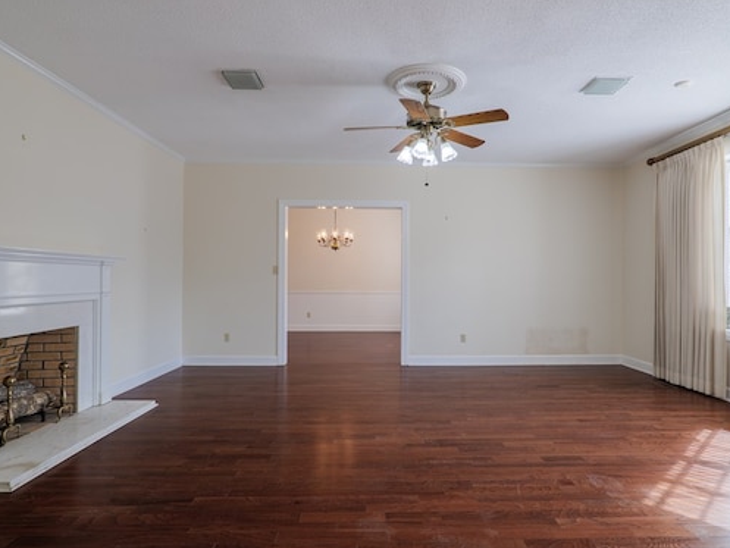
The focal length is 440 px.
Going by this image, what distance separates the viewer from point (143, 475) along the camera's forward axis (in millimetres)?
2666

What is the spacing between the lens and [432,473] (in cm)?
261

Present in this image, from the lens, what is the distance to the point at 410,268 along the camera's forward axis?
585 centimetres

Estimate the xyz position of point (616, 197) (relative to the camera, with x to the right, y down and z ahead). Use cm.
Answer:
(344, -104, 582)

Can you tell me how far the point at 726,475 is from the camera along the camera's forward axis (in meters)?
2.53

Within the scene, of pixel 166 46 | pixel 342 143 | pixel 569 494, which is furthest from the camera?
pixel 342 143

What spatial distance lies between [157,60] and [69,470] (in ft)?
8.96

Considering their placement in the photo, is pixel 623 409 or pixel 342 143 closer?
pixel 623 409

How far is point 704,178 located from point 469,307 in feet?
9.58

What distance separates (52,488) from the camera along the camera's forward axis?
252 cm

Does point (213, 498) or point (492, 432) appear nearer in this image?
point (213, 498)

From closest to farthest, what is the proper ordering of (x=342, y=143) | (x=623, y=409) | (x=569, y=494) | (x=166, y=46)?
1. (x=569, y=494)
2. (x=166, y=46)
3. (x=623, y=409)
4. (x=342, y=143)

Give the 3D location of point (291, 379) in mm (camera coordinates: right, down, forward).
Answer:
(-836, 1220, 5080)

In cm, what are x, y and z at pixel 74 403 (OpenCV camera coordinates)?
(-238, 106, 370)

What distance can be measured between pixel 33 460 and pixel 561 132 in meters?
5.16

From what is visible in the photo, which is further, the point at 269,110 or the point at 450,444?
the point at 269,110

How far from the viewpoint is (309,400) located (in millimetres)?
4236

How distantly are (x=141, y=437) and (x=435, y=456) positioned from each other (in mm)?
2151

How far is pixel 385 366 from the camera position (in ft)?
19.1

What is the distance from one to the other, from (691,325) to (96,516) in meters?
5.15

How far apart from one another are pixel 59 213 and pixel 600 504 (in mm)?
4277

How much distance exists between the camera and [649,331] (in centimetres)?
521

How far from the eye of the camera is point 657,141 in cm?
479
